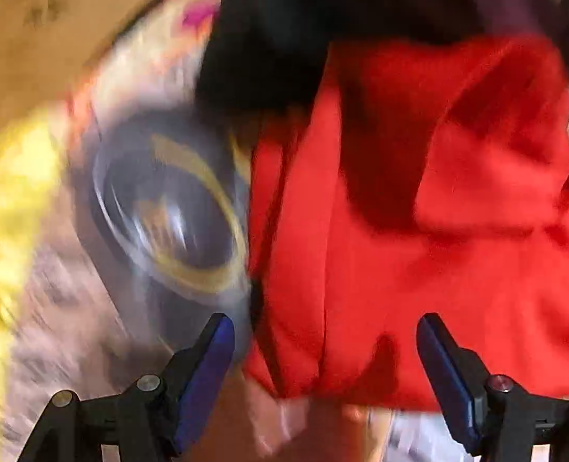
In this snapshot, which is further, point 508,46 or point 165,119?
point 165,119

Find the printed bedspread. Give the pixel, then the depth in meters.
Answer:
(152,213), 0.151 meters

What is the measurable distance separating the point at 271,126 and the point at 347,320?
13.0cm

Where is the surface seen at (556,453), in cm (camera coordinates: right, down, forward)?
(6.8, 5.8, 4.4)

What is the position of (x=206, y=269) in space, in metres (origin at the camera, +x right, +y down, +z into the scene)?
(-0.040, 0.019, 0.159)

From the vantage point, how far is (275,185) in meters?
0.178

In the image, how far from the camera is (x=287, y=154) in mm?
182

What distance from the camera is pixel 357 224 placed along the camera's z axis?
15.9 centimetres

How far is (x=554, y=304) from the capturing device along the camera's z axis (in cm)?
14.3

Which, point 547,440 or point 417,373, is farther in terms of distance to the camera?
point 417,373

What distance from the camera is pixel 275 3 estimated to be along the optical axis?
13.9 centimetres

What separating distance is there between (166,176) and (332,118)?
0.297ft

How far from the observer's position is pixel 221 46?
0.195 m

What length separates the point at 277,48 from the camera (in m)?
0.178

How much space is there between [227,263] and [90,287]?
72 millimetres

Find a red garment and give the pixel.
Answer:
[430, 234]

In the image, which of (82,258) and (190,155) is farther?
(190,155)

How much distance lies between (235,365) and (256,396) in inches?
0.77

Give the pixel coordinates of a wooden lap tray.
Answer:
[26, 51]

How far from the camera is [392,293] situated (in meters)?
0.149
